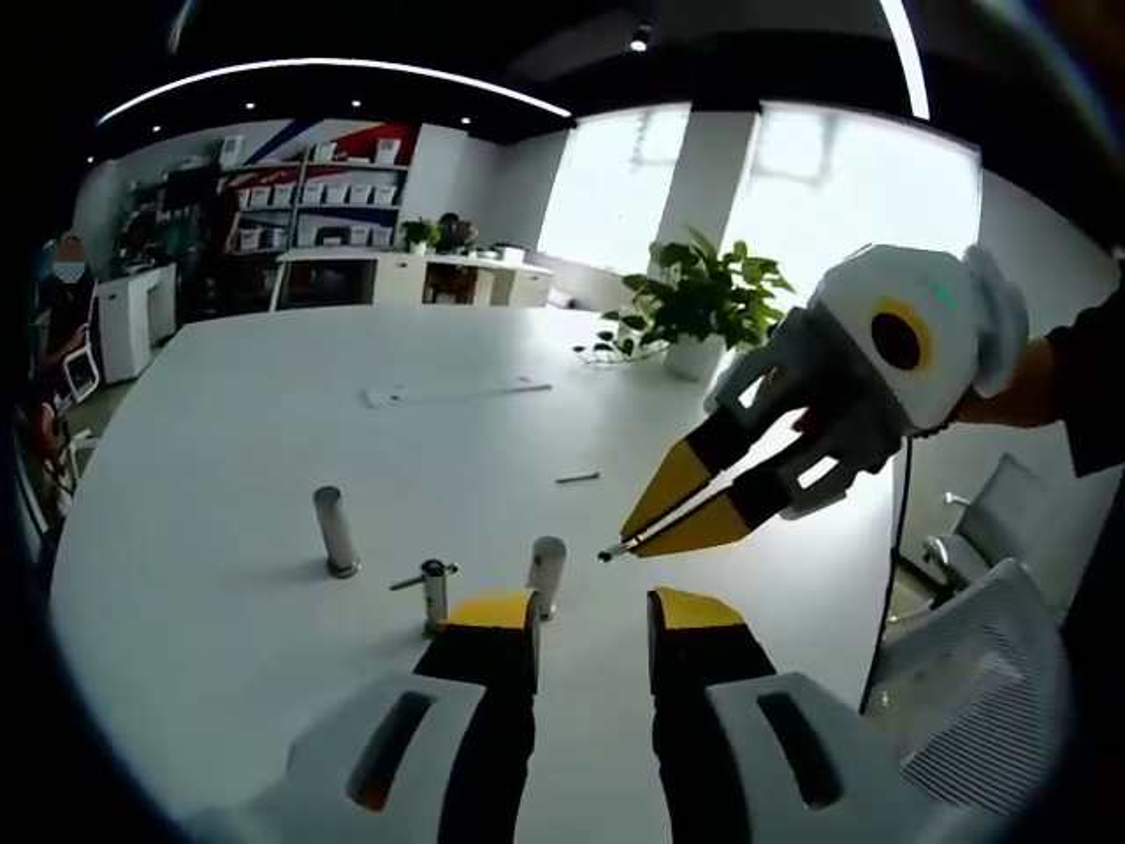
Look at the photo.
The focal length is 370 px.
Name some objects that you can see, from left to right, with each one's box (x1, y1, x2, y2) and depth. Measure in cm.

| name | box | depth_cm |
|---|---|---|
| metal cylinder | [313, 485, 360, 578] | 20.0 |
| white storage box | [350, 225, 371, 246] | 363.2 |
| white storage box | [371, 225, 394, 248] | 383.7 |
| white cabinet | [371, 253, 427, 304] | 235.2 |
| white storage box | [373, 185, 397, 206] | 354.6 |
| white storage box | [374, 139, 401, 165] | 326.7 |
| green potted plant | [403, 218, 439, 253] | 265.6 |
| metal cylinder | [420, 559, 457, 635] | 16.6 |
| metal cylinder | [527, 536, 566, 621] | 20.1 |
| green potted plant | [589, 229, 793, 382] | 75.5 |

